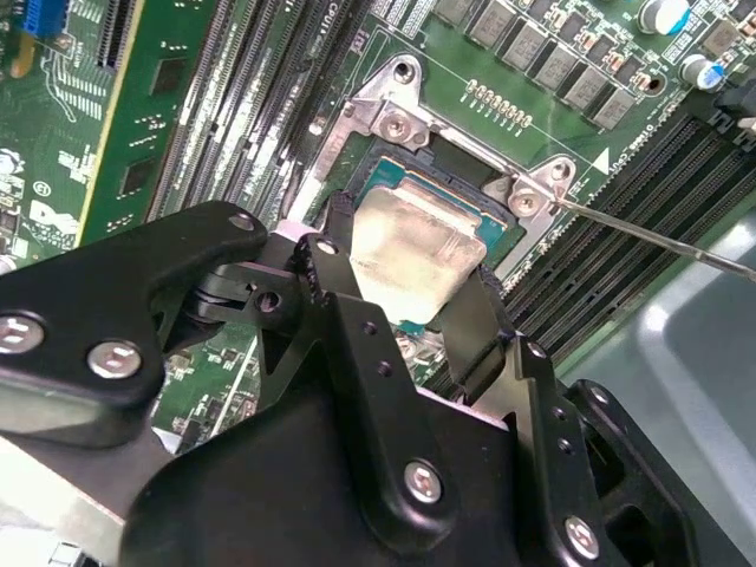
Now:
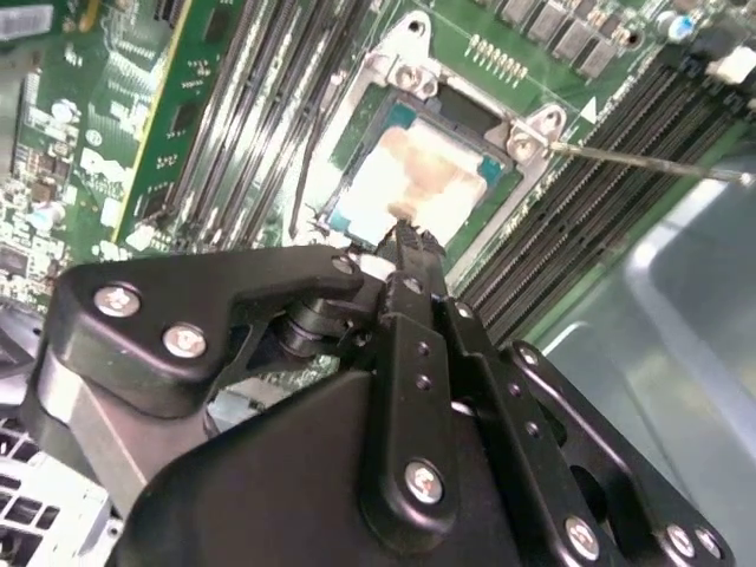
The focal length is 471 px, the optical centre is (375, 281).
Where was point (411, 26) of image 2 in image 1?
[398, 69]
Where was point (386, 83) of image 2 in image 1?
[370, 132]
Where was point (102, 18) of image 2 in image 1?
[41, 60]
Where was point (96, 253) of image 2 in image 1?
hidden
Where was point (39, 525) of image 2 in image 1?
out of view
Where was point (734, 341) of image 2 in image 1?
out of view
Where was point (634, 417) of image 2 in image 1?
hidden
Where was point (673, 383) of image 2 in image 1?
[696, 476]
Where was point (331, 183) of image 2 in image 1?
hidden
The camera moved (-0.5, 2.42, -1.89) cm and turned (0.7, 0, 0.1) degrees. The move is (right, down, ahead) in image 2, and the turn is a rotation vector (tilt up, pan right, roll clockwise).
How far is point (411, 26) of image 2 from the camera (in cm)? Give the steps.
Same point in image 1: (398, 69)
Lens distortion: small
Corrected for the turn = (398, 69) rotated by (-0.7, 0, -0.1) degrees = (398, 76)
Disparity in y = 76 - 26 = 50 px
Pixels from centre = 76 - 281 = -205 px
Depth = (focal length * move down - pixels from centre * move ahead) / disparity = (471 * 2.42 - (-205) * (-1.89)) / 50 = (1139.82 - 387.45) / 50 = 752.37 / 50 = 15.0 cm
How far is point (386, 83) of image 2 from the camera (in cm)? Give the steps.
Same point in image 1: (370, 132)
Lens distortion: small
Corrected for the turn = (370, 132) rotated by (-0.7, 0, -0.1) degrees = (370, 138)
Disparity in y = 138 - 83 = 55 px
Pixels from centre = 138 - 281 = -143 px
Depth = (focal length * move down - pixels from centre * move ahead) / disparity = (471 * 2.42 - (-143) * (-1.89)) / 55 = (1139.82 - 270.27) / 55 = 869.55 / 55 = 15.8 cm
